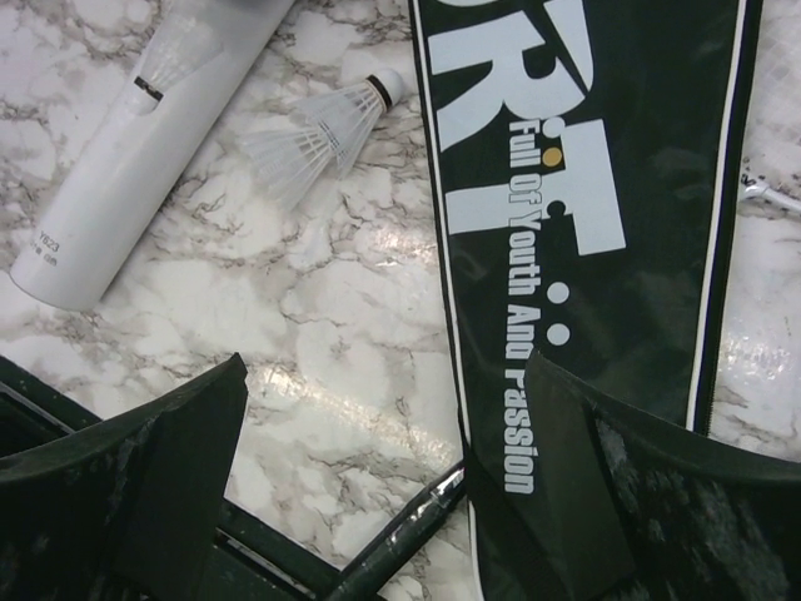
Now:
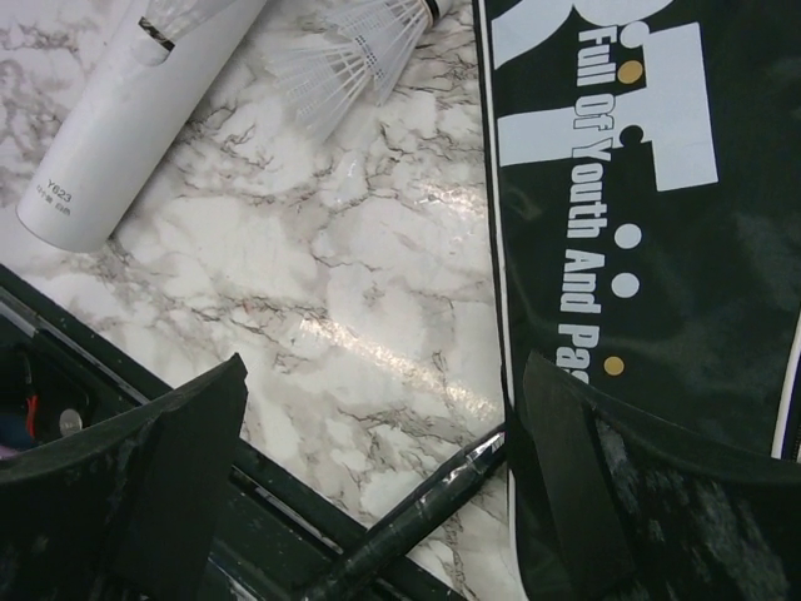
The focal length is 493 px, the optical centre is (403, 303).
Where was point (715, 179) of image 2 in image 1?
[623, 245]
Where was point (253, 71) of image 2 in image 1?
[223, 147]
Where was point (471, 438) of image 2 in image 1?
[433, 476]
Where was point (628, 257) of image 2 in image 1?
[559, 310]
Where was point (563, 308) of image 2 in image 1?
[508, 356]
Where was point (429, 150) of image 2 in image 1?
[387, 218]
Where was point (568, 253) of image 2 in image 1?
[510, 308]
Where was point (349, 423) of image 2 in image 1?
[320, 469]
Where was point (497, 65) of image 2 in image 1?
[443, 148]
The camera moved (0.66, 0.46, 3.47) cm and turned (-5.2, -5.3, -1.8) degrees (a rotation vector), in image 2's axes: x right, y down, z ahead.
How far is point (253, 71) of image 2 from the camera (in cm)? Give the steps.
In image 1: (223, 147)
Lens distortion: small
With the camera's turn undone = (223, 147) rotated by (5.2, 5.3, 1.8) degrees = (274, 97)
Parallax in y = 97 − 71 = 26 px
Pixels from centre = 97 − 303 = -206 px
Depth = (focal length × move down − pixels from centre × move ahead) ÷ parallax = (493 × 0.46 − (-206) × 3.47) ÷ 26 = (226.78 − (-714.82)) ÷ 26 = 941.6 ÷ 26 = 36.2 cm
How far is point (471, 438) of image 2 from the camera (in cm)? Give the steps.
In image 1: (433, 476)
Lens distortion: small
With the camera's turn undone = (433, 476) rotated by (5.2, 5.3, 1.8) degrees = (473, 430)
Parallax in y = 430 − 438 = -8 px, too small to triangulate
Depth ≈ 29.5 cm
